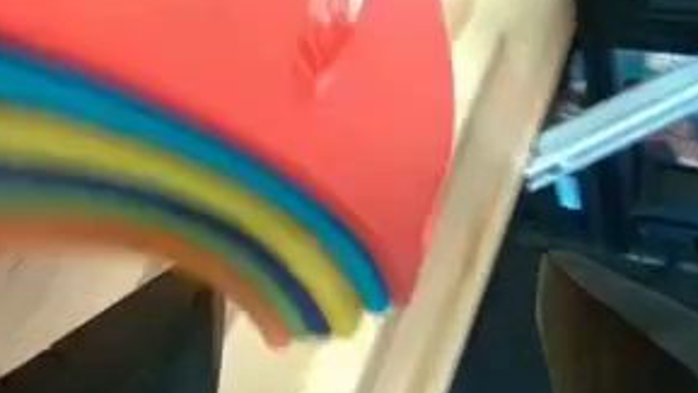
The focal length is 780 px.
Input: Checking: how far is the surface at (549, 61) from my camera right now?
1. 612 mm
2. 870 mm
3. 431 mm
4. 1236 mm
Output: 3
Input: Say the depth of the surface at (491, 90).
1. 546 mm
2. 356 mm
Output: 2
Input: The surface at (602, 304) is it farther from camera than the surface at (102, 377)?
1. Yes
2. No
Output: 1
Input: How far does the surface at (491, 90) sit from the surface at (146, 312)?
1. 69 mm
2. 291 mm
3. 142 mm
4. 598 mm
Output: 2
